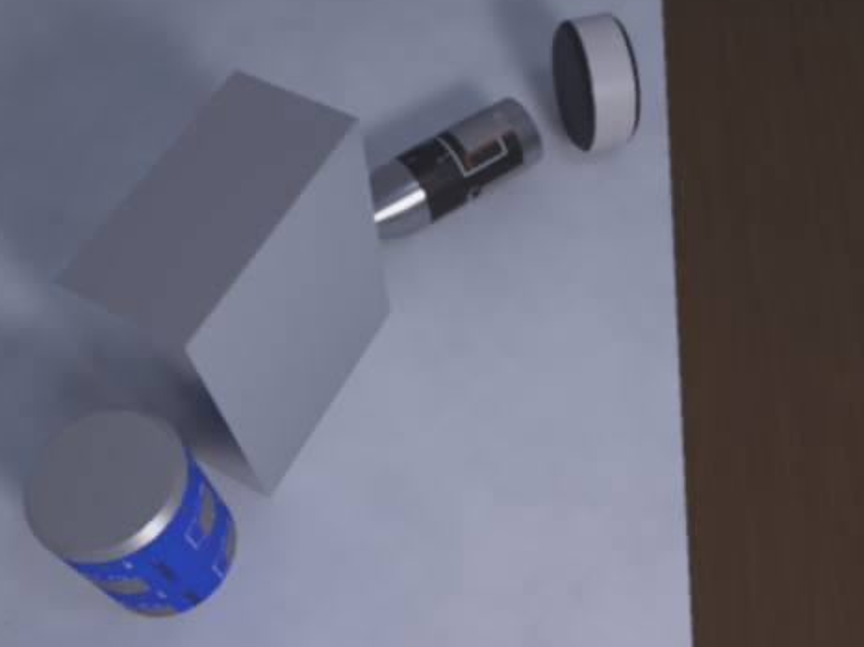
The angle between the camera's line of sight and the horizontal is 60°.
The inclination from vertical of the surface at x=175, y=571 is 0°.
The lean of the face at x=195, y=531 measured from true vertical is 0°.
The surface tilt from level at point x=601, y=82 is 42°.
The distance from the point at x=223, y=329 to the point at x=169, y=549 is 11.1 cm.
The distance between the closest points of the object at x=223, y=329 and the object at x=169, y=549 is 1.2 cm.
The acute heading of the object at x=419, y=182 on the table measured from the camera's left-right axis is 34°.
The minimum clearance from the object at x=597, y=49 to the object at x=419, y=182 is 2.5 cm.
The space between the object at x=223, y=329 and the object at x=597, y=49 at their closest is 16.1 cm.
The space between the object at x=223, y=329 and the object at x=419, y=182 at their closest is 1.1 cm.
